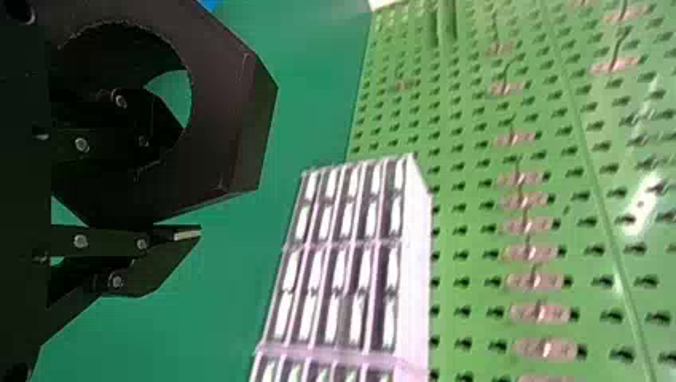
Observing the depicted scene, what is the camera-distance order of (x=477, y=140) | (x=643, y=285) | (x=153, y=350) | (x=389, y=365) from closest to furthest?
1. (x=153, y=350)
2. (x=389, y=365)
3. (x=643, y=285)
4. (x=477, y=140)

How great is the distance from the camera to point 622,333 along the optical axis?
463mm

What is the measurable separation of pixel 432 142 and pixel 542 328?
0.44m

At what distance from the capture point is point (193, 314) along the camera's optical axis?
17.05 inches

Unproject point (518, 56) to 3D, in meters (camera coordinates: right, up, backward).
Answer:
(0.430, 0.331, -0.819)

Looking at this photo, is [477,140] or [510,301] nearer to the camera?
[510,301]

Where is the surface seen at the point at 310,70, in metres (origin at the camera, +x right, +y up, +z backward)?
(-0.066, 0.275, -0.764)

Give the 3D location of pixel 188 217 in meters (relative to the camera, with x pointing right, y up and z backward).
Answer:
(-0.194, -0.030, -0.442)

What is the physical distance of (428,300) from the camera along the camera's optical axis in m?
0.59

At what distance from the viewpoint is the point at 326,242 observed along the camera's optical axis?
573 millimetres

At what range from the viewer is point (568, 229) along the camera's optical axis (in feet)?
1.85

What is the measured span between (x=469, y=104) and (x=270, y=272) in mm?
589

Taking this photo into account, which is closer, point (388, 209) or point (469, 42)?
point (388, 209)

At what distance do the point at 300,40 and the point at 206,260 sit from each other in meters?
0.51

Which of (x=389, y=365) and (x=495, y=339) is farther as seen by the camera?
(x=495, y=339)

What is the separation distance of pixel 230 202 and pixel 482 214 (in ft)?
1.48

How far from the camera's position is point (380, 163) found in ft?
2.01

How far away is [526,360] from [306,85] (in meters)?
0.64

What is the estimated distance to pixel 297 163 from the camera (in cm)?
68.4

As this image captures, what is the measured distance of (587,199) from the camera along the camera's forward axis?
57.8 cm

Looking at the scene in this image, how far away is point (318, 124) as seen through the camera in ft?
2.55

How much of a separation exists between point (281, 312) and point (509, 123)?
1.964ft

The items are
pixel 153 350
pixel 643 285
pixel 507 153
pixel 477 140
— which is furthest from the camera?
pixel 477 140
